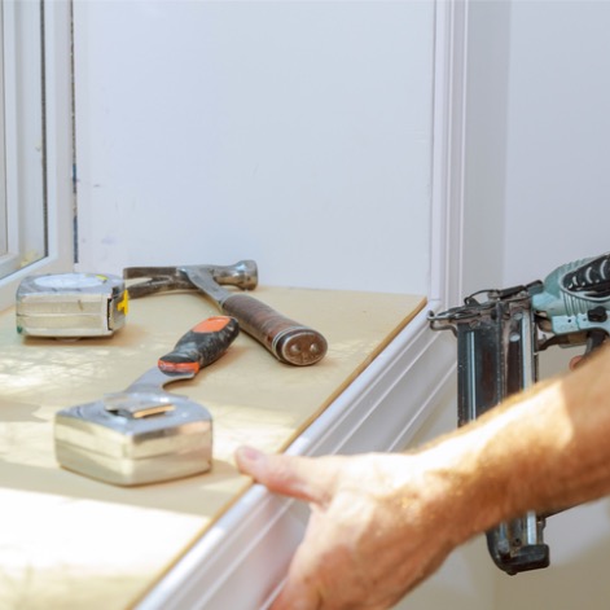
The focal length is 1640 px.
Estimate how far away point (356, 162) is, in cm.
140.2
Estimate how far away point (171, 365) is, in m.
1.12
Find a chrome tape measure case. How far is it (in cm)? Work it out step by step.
Pixel: (71, 305)
Edge pixels: (17, 307), (127, 303)
Size in the image = √((127 − 17)² + (307 − 303)²) = 110 px
Actual size ≈ 8.1 cm
Depth = focal length × actual size / size in the image = 1640 × 8.1 / 110 = 120.8 cm
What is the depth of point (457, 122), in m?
1.40
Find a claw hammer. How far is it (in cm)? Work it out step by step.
Pixel: (235, 305)
Edge pixels: (126, 268), (325, 351)
Size in the image = √((325 − 126)² + (351 − 268)²) = 216 px
Actual size ≈ 16.5 cm
Depth = focal length × actual size / size in the image = 1640 × 16.5 / 216 = 125.3 cm
